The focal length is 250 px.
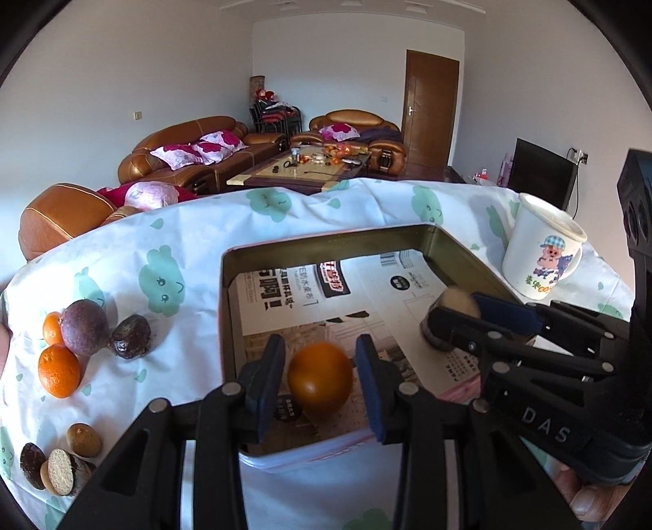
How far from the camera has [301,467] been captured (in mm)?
101

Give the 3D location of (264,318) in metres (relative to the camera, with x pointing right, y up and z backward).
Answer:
(-0.041, -0.030, -0.186)

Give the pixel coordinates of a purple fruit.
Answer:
[84,332]

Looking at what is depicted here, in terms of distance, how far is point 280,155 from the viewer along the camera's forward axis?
1959 mm

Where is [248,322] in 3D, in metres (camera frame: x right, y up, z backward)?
(-0.053, -0.033, -0.183)

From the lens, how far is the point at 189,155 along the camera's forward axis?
182.0 centimetres

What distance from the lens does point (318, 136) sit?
2.999m

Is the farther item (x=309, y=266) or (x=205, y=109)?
(x=205, y=109)

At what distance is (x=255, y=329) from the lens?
17.9 centimetres

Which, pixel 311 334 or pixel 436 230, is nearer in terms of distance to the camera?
pixel 311 334

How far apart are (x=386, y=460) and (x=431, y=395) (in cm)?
7.5

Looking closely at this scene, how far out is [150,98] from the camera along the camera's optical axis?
5.491 ft

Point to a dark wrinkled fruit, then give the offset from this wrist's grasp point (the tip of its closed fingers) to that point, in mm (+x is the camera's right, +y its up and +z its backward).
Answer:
[131, 336], offset (-137, -8, -12)

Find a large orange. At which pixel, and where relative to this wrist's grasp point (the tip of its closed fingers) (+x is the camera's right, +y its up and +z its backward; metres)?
[320, 379], offset (0.001, -0.010, 0.026)

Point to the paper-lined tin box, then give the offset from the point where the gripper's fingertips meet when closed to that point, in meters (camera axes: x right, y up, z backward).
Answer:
(326, 241), offset (0.007, 0.066, -0.075)

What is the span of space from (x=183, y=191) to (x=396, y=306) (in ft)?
4.546

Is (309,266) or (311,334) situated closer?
(311,334)

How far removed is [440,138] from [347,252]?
14.514 ft

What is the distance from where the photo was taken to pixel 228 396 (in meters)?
0.069

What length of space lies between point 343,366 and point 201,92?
371.2cm

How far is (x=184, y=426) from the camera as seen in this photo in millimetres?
60
